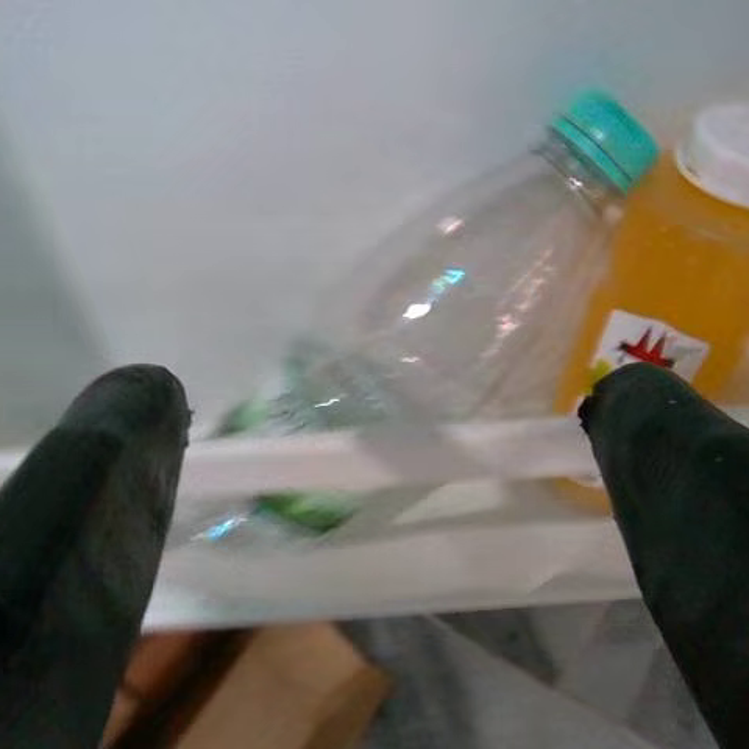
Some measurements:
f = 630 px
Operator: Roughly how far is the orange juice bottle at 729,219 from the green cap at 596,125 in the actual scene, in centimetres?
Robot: 4 centimetres
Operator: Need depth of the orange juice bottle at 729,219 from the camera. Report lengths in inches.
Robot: 6 inches
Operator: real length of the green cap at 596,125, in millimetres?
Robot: 27 millimetres
